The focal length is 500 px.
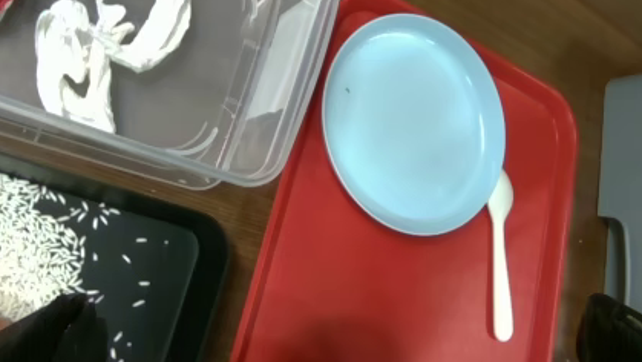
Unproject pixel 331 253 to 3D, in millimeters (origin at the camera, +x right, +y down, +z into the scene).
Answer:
(9, 55, 383)

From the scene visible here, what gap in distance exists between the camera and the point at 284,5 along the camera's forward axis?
14.22 inches

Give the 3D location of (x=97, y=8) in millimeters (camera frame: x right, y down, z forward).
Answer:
(-138, -107, 304)

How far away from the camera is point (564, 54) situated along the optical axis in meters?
0.521

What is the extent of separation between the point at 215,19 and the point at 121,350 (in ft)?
0.745

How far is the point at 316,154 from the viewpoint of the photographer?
0.383m

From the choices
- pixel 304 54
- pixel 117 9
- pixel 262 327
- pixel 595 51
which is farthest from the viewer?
pixel 595 51

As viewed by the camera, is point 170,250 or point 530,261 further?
point 530,261

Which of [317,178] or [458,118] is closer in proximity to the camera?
[317,178]

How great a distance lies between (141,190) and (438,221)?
0.236m

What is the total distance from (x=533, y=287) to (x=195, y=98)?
0.353 m

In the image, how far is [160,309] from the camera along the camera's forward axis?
0.326 metres

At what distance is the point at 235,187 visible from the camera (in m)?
0.355

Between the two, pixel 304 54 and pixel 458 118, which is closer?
pixel 304 54

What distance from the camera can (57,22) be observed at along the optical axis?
0.945 ft

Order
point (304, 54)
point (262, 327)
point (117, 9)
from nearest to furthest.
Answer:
1. point (304, 54)
2. point (117, 9)
3. point (262, 327)

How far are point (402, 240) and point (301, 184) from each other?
0.100m

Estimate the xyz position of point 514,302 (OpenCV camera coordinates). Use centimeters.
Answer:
(17.8, 11.2, 45.9)

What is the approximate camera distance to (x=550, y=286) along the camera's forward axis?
472mm

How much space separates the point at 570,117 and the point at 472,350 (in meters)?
0.253

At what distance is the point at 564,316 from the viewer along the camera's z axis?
0.488 metres

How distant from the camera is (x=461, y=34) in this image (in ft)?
1.505

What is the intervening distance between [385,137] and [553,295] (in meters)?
0.229
